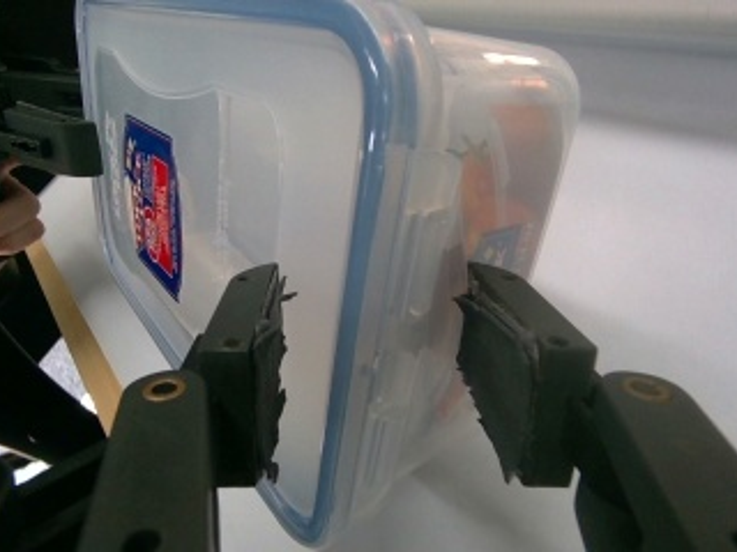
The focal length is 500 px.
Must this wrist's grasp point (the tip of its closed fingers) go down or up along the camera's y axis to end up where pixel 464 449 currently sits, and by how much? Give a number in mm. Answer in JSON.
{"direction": "down", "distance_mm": 52}

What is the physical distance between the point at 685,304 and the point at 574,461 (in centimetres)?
11.2

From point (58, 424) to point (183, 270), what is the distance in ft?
1.125

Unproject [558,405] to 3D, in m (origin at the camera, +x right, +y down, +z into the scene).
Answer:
(0.027, 0.019, 0.074)

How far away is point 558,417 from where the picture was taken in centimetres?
7.5

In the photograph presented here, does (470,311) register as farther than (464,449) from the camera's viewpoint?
No

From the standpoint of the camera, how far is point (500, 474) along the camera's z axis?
0.161 m

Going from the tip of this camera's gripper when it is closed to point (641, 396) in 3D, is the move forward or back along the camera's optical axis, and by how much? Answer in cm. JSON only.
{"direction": "back", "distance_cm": 4.4}

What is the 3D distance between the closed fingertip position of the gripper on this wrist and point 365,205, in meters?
0.039

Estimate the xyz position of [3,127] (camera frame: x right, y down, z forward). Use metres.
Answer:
(-0.156, -0.064, 0.201)

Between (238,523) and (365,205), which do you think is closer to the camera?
(365,205)

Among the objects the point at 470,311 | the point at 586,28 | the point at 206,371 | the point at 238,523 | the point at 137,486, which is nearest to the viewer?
the point at 137,486

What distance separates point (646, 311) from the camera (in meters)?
0.166

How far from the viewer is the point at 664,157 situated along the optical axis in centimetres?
18.9

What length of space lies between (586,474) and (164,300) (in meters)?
0.187

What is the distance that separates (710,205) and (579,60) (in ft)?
0.306

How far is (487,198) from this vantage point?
9.9 centimetres

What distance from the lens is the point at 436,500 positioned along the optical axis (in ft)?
0.546

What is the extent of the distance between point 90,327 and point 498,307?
0.294m

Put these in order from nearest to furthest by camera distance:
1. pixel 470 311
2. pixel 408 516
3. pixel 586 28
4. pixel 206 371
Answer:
pixel 206 371 → pixel 470 311 → pixel 408 516 → pixel 586 28

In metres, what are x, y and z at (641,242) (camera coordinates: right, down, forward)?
(0.092, -0.011, 0.177)

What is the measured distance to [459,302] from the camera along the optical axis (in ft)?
0.326

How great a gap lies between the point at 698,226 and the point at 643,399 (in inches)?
5.14

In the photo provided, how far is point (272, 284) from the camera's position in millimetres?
93

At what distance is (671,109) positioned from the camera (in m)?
0.197

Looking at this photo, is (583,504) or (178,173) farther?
(178,173)

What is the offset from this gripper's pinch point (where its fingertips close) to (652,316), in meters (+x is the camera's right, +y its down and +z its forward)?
(0.089, 0.006, 0.051)
